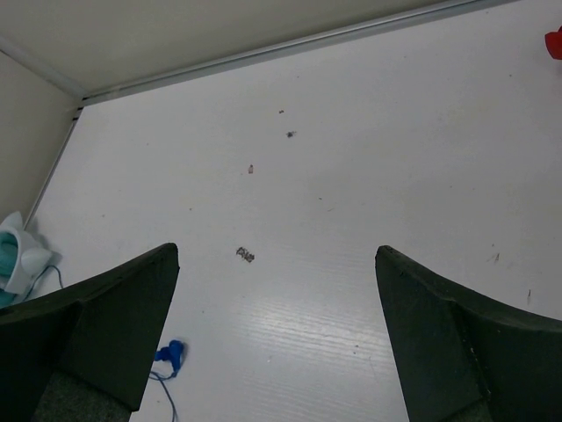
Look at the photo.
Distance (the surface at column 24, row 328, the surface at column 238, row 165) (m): 0.424
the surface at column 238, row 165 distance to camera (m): 0.480
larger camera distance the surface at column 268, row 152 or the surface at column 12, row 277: surface at column 12, row 277
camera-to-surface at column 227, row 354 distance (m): 0.375
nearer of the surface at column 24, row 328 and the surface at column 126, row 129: surface at column 24, row 328
